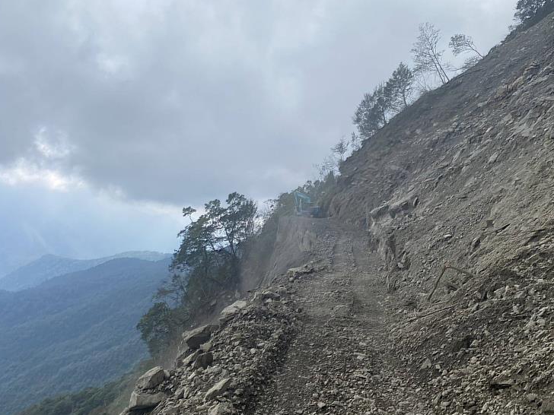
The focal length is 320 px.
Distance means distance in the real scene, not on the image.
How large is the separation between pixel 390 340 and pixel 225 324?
475 centimetres

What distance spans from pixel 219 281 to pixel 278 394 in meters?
27.2

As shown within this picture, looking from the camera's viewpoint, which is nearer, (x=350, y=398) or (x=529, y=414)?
(x=529, y=414)

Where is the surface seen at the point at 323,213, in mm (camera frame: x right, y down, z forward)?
(5014, 694, 33947)

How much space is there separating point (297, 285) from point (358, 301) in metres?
2.92

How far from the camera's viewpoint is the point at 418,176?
18.9 m

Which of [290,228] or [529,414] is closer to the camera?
[529,414]

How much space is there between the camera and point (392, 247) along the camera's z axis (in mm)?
14362

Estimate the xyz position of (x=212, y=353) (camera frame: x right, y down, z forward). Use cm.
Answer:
(-156, 358, 789)

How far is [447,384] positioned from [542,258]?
3085 mm

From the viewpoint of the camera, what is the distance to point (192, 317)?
2996 cm

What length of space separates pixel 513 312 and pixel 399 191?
15.1 metres

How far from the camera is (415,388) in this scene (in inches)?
237

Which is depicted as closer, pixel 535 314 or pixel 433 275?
pixel 535 314

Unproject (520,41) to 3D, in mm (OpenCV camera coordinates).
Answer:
(17780, -12113, 22543)

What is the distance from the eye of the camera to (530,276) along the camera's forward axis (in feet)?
19.5

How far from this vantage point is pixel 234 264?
33.5 meters

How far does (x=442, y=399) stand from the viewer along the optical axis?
535 cm

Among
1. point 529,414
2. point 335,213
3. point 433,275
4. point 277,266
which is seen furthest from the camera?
point 335,213

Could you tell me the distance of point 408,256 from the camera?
12.1m

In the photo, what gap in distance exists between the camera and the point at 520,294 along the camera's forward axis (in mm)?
5747

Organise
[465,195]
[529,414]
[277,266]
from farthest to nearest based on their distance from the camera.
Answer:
[277,266] → [465,195] → [529,414]

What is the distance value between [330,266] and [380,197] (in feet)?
32.2
